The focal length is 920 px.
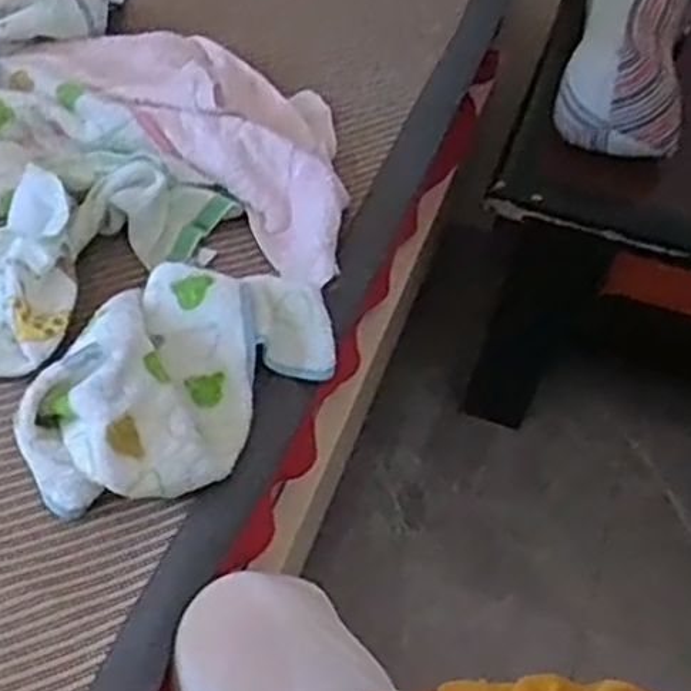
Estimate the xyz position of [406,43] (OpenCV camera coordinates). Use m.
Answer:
(0.063, -0.322, 1.060)

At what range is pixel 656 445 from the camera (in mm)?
1338

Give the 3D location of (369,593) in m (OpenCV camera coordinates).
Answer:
(0.030, 0.308, 1.126)

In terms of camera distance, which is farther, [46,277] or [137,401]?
[46,277]

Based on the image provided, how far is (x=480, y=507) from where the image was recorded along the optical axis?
3.729ft

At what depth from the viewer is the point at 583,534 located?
1.117 metres

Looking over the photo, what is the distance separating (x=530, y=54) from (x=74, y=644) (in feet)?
3.071

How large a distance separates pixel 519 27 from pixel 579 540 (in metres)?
0.646

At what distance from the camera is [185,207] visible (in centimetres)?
79.0

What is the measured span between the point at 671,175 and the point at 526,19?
0.371 m

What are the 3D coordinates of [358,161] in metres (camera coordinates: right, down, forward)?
(0.010, -0.170, 0.908)

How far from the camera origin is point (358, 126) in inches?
36.12

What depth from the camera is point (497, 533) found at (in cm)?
113.2

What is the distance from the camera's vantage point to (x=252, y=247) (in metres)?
0.797

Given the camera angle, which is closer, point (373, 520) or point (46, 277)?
point (46, 277)

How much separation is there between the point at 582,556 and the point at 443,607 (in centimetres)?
17.7

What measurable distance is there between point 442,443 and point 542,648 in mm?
312

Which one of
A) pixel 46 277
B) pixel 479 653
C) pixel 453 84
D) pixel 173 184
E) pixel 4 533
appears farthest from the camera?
pixel 479 653

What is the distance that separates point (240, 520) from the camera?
646 mm

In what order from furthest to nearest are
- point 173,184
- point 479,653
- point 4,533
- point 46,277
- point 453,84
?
point 479,653 → point 453,84 → point 173,184 → point 46,277 → point 4,533

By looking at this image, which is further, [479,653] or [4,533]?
[479,653]

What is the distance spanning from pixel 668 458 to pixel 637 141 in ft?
1.844

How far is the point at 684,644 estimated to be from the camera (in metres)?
1.105
